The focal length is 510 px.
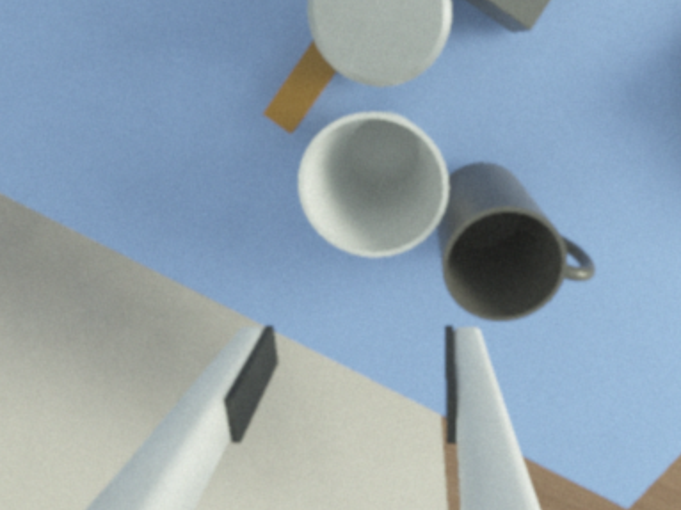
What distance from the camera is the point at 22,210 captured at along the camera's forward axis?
983mm

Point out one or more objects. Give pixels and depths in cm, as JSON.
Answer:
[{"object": "can", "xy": [379, 9], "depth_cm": 25.0}, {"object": "cup", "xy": [374, 183], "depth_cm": 39.5}, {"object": "block", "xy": [301, 89], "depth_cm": 36.5}, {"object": "mug", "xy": [502, 246], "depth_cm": 39.4}]

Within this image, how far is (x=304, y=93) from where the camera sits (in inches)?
14.39

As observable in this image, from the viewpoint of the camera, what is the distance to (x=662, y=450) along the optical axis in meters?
0.462

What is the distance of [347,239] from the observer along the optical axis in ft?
1.030

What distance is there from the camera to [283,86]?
366mm

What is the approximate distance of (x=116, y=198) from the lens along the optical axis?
0.434 metres

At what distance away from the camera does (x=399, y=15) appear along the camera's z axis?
0.819 feet

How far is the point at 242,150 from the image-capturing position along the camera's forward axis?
40.4 centimetres
